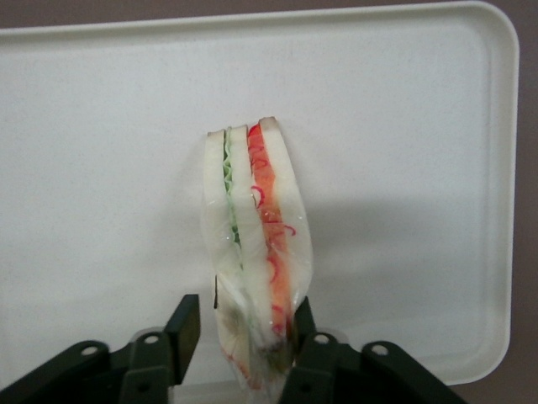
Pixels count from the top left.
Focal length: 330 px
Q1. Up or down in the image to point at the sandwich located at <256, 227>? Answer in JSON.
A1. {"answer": "up"}

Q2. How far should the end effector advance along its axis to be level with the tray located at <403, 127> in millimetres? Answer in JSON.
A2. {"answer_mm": 72}

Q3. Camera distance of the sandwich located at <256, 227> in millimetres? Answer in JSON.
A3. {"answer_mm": 150}

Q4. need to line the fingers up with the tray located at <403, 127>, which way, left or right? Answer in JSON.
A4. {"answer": "right"}

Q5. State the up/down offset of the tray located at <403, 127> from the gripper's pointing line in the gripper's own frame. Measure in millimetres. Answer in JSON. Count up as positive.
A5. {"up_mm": 95}

